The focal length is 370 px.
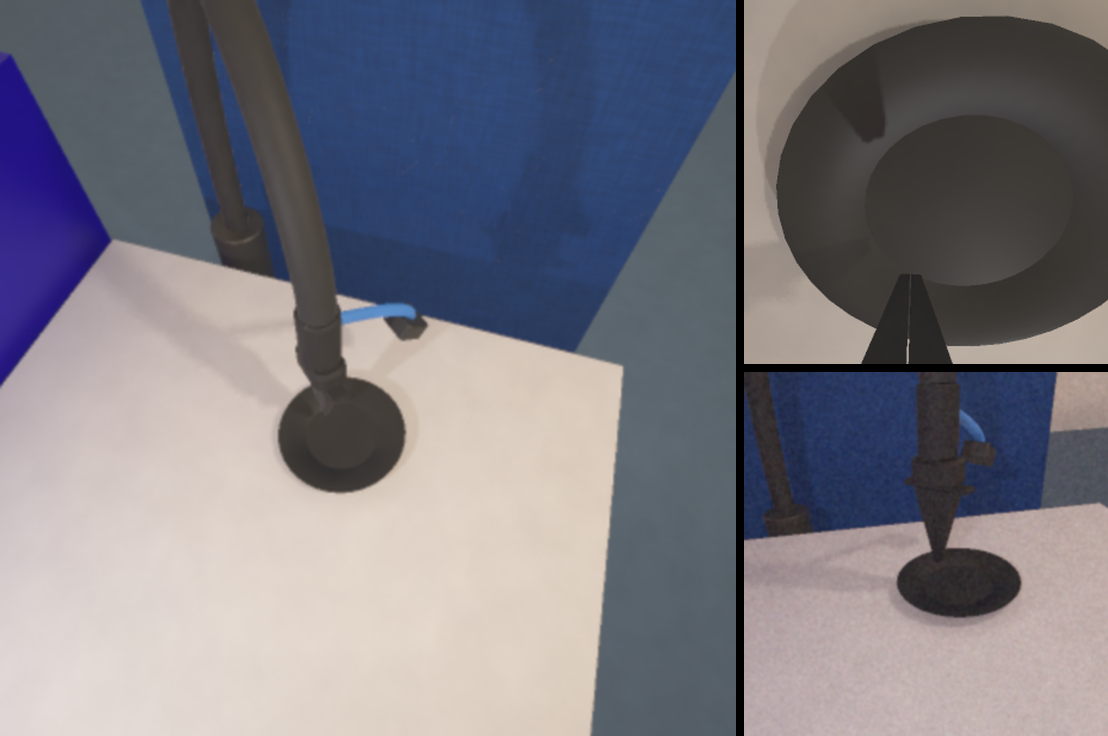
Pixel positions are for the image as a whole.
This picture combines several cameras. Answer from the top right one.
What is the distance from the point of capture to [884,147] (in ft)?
0.510

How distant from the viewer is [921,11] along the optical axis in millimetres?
134

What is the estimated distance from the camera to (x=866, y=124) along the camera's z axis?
144mm

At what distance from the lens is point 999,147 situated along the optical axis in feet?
0.513

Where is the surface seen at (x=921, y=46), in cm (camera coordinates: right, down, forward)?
(-0.2, -4.6, 12.6)

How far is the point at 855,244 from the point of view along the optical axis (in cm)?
17.9

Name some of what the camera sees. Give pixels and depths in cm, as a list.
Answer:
- plate (979, 177): 16.4 cm

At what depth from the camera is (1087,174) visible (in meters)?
0.159

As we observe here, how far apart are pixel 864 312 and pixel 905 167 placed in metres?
0.087

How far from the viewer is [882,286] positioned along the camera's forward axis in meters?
0.191

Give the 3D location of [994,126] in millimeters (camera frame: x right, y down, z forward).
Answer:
(27, -23, 151)

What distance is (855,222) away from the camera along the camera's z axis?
0.174m
